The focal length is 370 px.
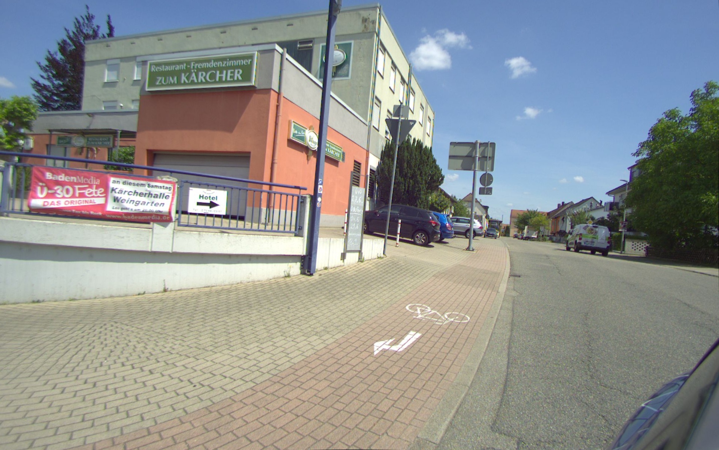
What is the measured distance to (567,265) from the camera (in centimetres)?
1336

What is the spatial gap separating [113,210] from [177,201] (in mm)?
919

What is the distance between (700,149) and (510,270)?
56.5 feet

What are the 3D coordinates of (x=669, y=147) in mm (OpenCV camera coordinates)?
(17273, -3846, 20384)

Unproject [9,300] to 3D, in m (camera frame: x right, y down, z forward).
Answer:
(-5.26, 1.16, 5.66)

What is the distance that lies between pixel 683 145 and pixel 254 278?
24659mm

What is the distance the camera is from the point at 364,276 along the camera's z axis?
291 inches

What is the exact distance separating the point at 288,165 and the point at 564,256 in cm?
1303

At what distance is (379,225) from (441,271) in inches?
266

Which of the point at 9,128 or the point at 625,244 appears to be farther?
the point at 625,244

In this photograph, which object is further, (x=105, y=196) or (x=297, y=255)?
(x=297, y=255)

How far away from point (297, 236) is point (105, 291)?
10.6 ft

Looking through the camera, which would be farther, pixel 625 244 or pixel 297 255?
pixel 625 244

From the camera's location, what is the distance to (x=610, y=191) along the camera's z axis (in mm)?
55463

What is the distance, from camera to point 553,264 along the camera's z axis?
13.4m

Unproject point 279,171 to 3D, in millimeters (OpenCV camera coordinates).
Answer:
(-2430, -1525, 12051)

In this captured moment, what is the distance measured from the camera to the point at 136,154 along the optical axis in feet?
43.3

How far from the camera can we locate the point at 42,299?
5683mm

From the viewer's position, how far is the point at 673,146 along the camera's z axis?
20.2 meters

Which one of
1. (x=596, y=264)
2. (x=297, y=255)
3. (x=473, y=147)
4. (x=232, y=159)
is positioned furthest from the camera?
(x=473, y=147)

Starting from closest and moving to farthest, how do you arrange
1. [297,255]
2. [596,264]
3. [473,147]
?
[297,255] → [596,264] → [473,147]

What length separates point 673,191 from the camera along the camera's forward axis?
20.3 m

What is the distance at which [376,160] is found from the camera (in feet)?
69.1
